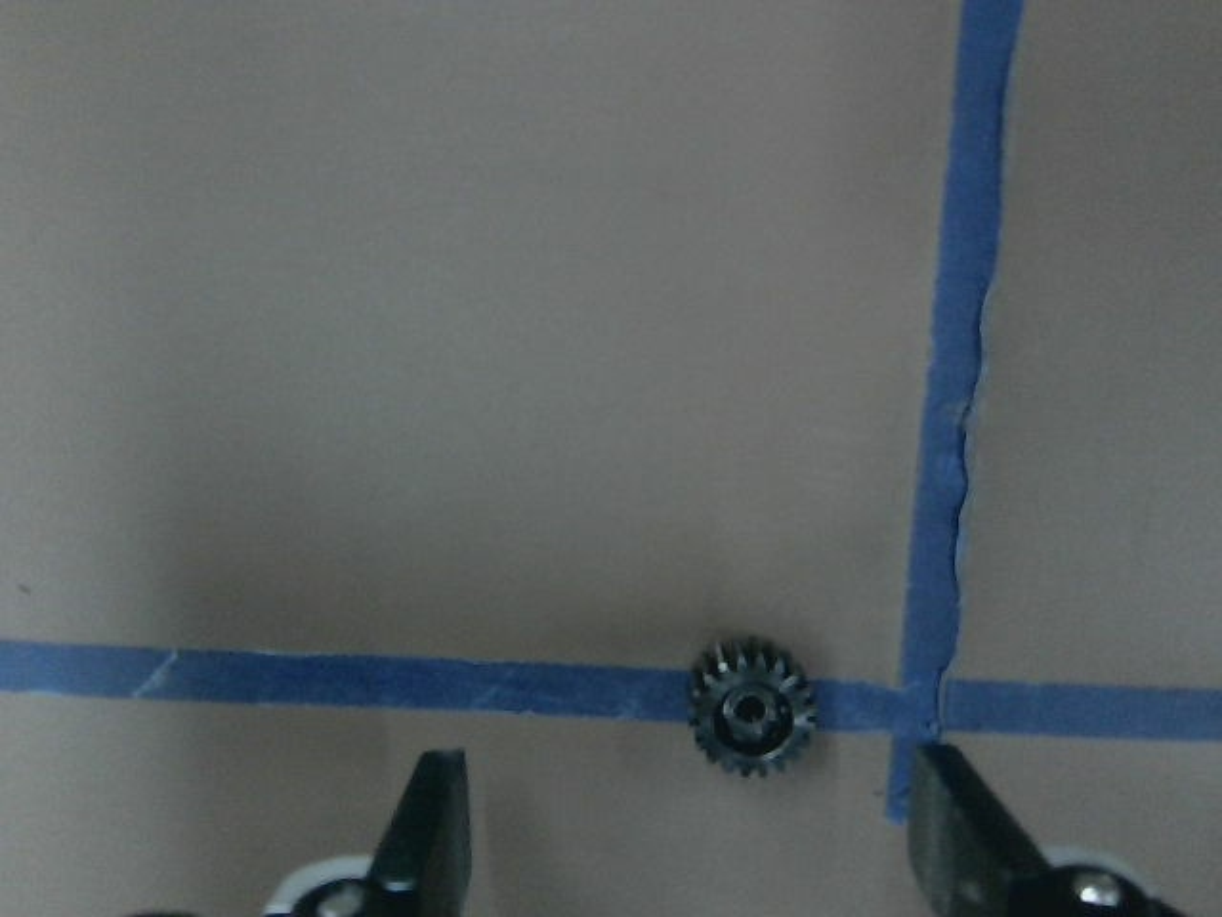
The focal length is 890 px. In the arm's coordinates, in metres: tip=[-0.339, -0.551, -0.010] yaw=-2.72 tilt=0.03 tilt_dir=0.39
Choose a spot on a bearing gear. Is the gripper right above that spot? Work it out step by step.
Bearing gear: at (749, 705)
Spot straight below the gripper: (684, 770)
Offset right in the image: about 0.012 m
Offset up in the image: about 0.013 m
Image right, in the arm's axes = (cos(yaw), sin(yaw)) = (cos(-2.72), sin(-2.72)) = (-0.912, -0.409)
Image up, in the arm's axes = (-sin(yaw), cos(yaw)) = (0.409, -0.912)
Move = offset right * image right + offset up * image up = 0.012 * (-0.912, -0.409) + 0.013 * (0.409, -0.912) = (-0.006, -0.017) m
Goal = tip + move = (-0.339, -0.551) + (-0.006, -0.017) = (-0.345, -0.568) m
Length of the move = sqrt((-0.006)^2 + (-0.017)^2) = 0.018 m
Lined up (within 0.02 m)? 0.018 < 0.02, so yes
